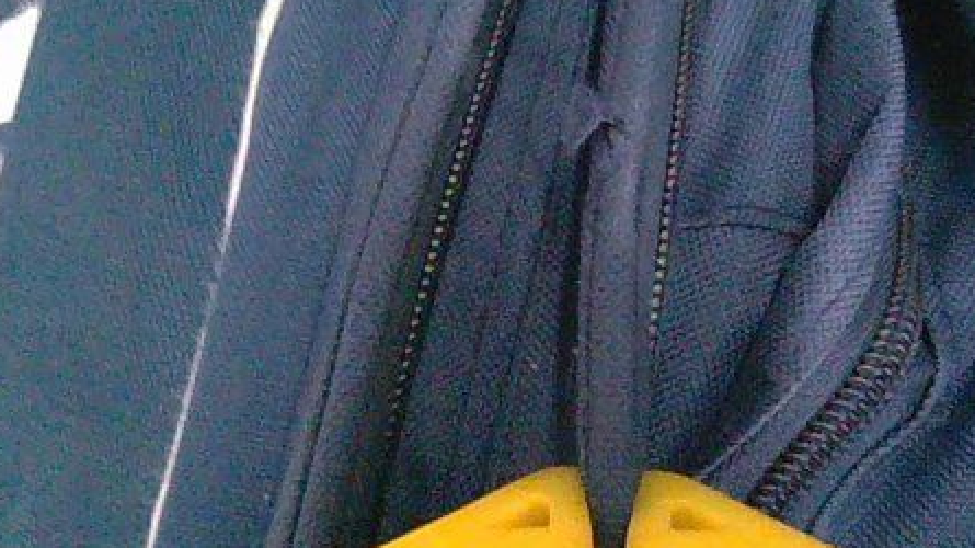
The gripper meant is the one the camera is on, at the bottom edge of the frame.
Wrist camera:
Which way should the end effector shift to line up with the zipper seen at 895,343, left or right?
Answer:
Right
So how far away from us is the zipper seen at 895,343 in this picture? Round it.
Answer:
Approx. 4 inches
